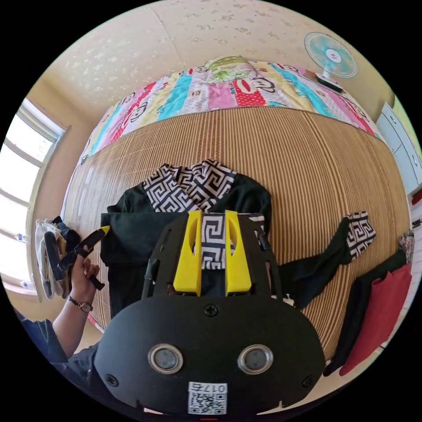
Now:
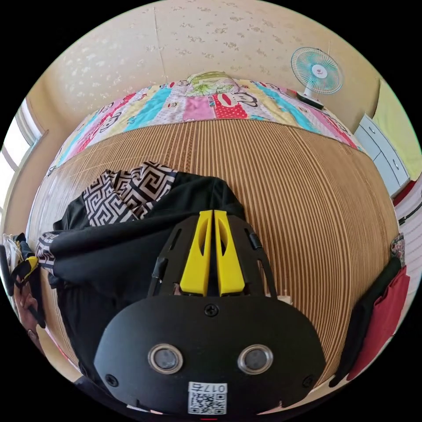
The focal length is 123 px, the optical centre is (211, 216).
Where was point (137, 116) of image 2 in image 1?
[165, 106]
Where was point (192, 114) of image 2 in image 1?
[216, 102]
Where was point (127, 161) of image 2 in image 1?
[166, 148]
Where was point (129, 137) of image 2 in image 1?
[163, 126]
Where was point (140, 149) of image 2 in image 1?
[176, 137]
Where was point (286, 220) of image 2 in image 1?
[292, 193]
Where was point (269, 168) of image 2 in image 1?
[282, 153]
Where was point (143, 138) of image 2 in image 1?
[176, 127]
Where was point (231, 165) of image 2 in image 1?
[251, 150]
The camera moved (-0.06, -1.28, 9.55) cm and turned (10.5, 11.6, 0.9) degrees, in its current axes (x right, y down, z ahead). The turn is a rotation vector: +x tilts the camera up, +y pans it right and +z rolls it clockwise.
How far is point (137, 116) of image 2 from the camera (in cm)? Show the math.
Same point in image 1: (165, 106)
Lens distortion: too large to triangulate
Estimated depth ≈ 40.4 cm
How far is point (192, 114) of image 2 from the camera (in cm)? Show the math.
Same point in image 1: (216, 102)
Lens distortion: too large to triangulate
Estimated depth ≈ 37.1 cm
